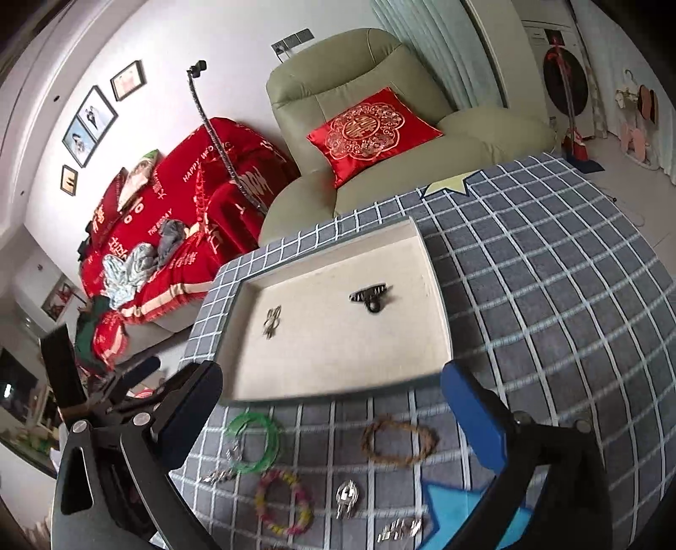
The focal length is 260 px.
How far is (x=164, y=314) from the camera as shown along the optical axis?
1.27 metres

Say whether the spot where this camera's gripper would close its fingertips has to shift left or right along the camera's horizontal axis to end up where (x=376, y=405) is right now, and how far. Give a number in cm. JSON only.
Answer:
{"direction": "right", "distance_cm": 4.1}

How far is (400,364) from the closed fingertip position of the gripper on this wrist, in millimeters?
128

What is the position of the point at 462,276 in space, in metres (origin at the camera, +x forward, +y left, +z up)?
(0.263, -0.145, 0.014)

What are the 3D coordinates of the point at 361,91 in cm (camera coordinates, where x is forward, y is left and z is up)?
(90.3, -13.7, 87.6)

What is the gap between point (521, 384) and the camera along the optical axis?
16.2cm

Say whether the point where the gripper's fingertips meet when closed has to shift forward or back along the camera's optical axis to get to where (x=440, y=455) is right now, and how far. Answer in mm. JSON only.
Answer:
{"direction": "forward", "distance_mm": 34}

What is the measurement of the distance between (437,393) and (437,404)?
10 millimetres

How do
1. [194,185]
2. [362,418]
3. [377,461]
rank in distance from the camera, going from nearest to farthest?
[377,461]
[362,418]
[194,185]

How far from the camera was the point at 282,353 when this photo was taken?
0.31 metres

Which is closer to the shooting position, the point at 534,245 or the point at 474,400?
the point at 474,400

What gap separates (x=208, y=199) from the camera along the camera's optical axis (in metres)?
1.00

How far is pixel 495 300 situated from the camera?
22.3 centimetres

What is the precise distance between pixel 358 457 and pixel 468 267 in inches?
8.98

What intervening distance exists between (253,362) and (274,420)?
94 millimetres

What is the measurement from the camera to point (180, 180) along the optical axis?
1.37 metres

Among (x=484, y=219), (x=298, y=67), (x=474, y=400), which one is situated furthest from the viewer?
(x=298, y=67)

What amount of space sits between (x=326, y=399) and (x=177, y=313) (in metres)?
1.34

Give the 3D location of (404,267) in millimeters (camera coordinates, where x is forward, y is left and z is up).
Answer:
(311, -90, 27)

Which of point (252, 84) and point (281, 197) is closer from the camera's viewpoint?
point (281, 197)

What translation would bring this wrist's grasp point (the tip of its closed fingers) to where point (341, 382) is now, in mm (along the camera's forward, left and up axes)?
(122, -9, -58)

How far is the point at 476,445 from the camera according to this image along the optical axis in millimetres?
68

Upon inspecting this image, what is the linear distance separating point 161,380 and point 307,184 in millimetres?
1562

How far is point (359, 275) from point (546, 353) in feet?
0.80

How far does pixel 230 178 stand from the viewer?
1066 mm

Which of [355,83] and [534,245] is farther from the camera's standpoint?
[355,83]

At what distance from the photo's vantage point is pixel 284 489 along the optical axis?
197mm
